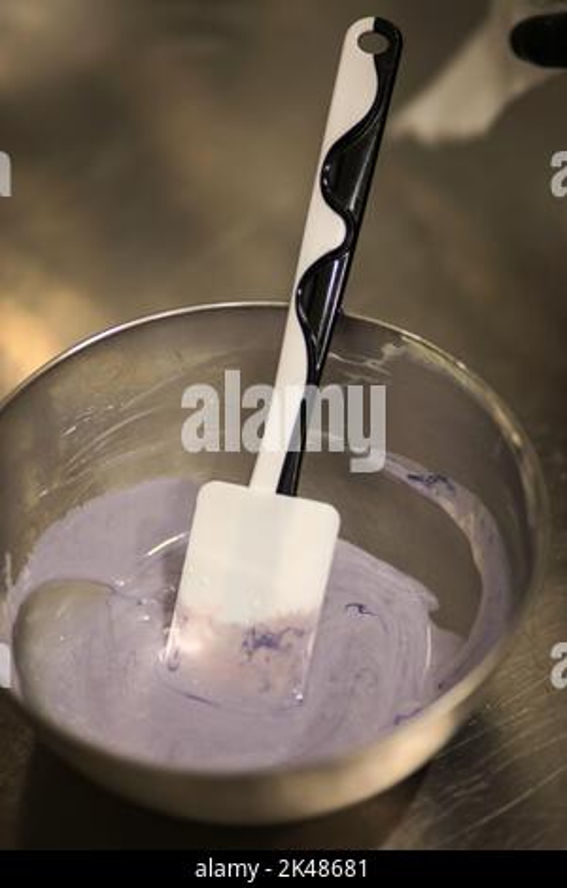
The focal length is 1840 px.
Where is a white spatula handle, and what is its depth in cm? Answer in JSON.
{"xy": [329, 233], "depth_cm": 63.1}
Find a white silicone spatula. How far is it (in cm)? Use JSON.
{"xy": [267, 518], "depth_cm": 63.2}
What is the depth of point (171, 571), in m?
0.669
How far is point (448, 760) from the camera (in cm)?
61.7
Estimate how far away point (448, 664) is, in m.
0.627
